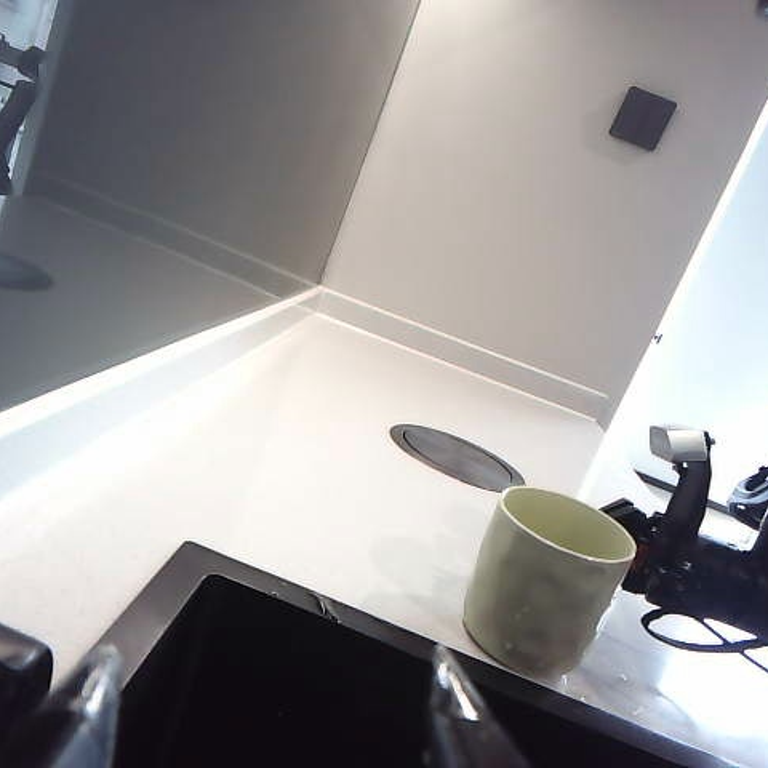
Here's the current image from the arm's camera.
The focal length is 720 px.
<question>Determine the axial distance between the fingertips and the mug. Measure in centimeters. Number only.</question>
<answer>27</answer>
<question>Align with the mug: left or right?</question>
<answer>right</answer>
